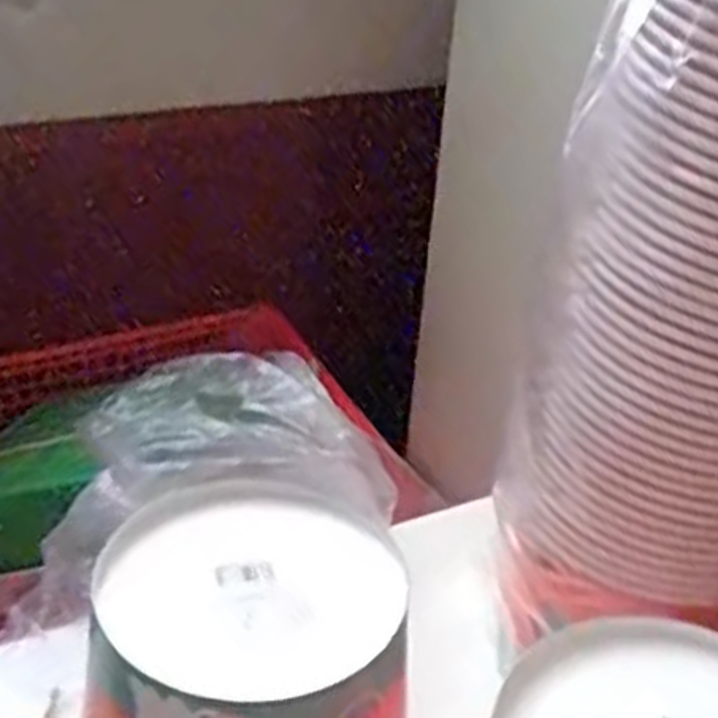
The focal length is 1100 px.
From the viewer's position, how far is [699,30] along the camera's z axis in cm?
44.3

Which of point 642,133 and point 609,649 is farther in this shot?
point 642,133

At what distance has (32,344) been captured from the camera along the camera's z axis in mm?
1065

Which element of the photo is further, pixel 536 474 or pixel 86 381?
pixel 86 381

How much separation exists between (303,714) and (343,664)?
0.078 ft

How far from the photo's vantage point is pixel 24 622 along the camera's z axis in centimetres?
66.2

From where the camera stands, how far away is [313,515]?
51.3 centimetres

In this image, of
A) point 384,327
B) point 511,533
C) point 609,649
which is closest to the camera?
point 609,649

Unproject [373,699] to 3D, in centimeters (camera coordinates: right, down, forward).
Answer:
(0.6, 14.0, 44.4)

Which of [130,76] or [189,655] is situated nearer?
[189,655]

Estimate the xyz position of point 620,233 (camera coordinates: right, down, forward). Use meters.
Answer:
(0.124, -0.059, 0.517)

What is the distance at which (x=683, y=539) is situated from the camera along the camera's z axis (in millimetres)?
544

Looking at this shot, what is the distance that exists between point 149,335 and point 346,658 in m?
0.77

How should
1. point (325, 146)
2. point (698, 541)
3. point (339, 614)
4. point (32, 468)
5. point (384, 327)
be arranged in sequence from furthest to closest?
point (384, 327) > point (325, 146) > point (32, 468) > point (698, 541) > point (339, 614)

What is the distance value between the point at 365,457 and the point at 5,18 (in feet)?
1.70

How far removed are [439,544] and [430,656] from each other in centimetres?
8.1

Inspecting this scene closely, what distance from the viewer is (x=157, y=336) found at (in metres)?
1.16

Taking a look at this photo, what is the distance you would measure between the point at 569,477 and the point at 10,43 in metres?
0.70

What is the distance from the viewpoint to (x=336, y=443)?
74.9 cm

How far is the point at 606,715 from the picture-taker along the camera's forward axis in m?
0.38

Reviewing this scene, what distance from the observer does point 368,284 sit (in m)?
1.21

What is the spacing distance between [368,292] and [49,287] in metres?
0.35

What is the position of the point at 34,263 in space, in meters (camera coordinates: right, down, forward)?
(-0.283, -0.082, 0.990)
